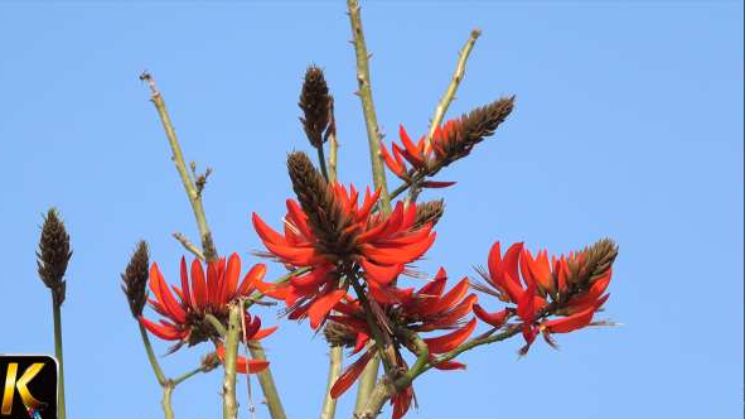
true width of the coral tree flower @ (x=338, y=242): 14 centimetres
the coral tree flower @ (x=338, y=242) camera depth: 102 centimetres
